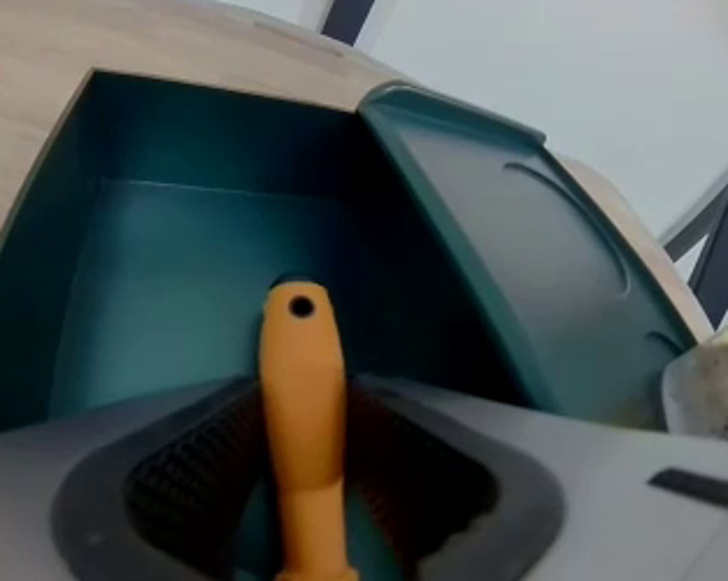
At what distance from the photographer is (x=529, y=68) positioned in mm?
732

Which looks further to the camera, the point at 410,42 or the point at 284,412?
the point at 410,42

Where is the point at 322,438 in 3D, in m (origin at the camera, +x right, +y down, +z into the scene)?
(-0.012, 0.045, 0.106)

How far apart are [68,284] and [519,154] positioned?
0.691 ft

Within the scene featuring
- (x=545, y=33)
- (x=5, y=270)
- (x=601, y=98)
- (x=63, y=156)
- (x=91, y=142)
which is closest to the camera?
(x=5, y=270)

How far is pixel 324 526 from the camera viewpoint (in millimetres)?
107

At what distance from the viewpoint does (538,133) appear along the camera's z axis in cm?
18.5

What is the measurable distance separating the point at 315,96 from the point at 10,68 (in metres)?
0.23

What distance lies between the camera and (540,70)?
0.74 metres

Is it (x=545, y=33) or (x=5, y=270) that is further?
(x=545, y=33)

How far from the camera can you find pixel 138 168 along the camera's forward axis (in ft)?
0.41

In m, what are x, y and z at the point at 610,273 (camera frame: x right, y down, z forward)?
(0.105, -0.003, 0.140)

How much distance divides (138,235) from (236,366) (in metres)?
0.07

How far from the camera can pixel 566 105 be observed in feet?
2.70

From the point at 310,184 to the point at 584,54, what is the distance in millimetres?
955

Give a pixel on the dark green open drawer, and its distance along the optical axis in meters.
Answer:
[147, 277], 0.115 meters

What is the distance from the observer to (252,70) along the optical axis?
0.783 feet

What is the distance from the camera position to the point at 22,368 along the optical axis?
0.06m
